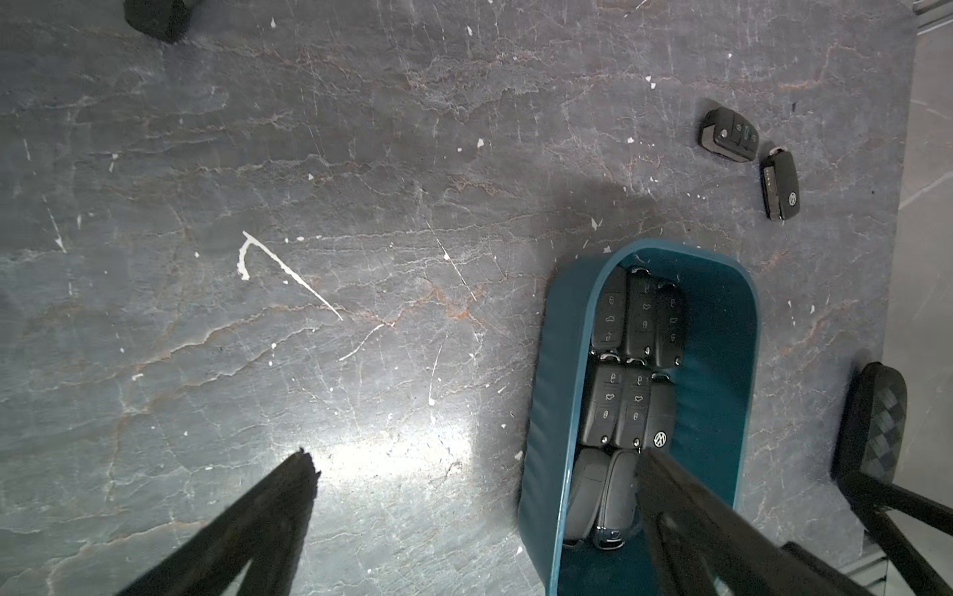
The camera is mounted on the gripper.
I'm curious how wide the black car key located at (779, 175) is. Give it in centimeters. Close to 4cm.
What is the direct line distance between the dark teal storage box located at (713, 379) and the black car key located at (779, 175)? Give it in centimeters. 21cm or so.
